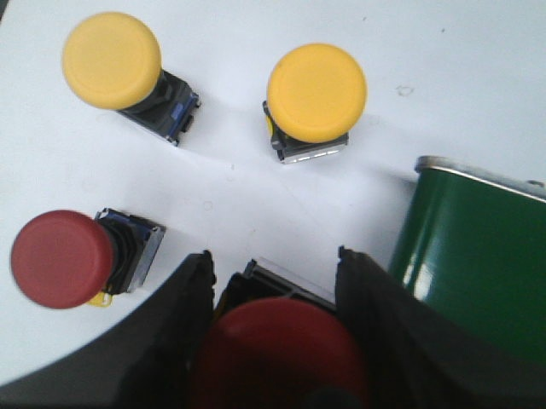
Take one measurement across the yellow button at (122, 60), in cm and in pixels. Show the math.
True size ≈ 3.8 cm
Endpoints: (63, 60), (160, 60)
Size in the image = 160 − 63 = 97 px
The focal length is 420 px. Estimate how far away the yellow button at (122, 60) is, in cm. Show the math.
Depth = focal length × true size ÷ size in the image = 420 × 3.8 ÷ 97 = 16.5 cm
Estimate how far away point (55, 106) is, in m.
0.24
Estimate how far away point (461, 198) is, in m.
0.16
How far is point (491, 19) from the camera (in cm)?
24.1
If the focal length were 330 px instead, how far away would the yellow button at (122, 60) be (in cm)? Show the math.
Depth = focal length × true size ÷ size in the image = 330 × 3.8 ÷ 97 = 12.9 cm
